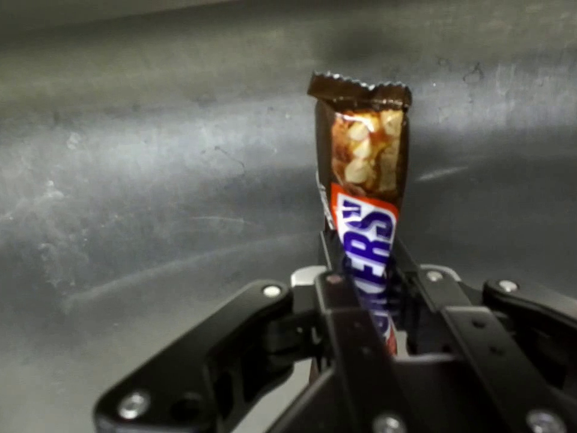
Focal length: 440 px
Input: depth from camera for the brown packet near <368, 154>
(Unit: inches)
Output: 5.3 in.
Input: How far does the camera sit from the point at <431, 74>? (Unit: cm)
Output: 16.6 cm.
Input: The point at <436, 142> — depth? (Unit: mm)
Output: 173 mm.
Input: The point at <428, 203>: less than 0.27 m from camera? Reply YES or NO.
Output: YES.
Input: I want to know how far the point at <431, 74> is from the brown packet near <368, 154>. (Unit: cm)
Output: 5.3 cm.
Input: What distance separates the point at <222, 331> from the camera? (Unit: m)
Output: 0.104 m.
